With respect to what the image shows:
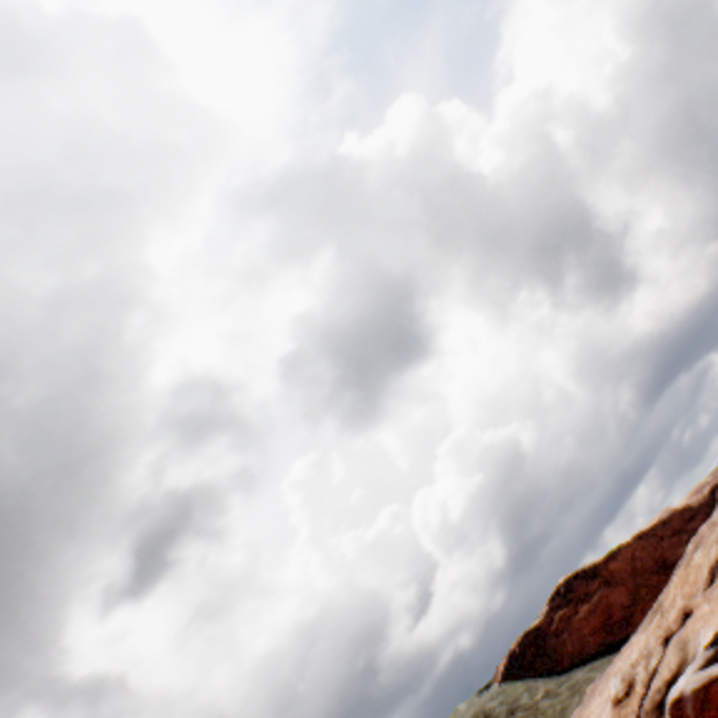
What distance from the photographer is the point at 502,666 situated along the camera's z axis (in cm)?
7490

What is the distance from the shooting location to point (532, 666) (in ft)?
228

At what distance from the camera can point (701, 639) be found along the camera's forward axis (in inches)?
1028

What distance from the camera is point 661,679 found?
1077 inches

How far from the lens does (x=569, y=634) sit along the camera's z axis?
6846cm

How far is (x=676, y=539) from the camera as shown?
69759 millimetres
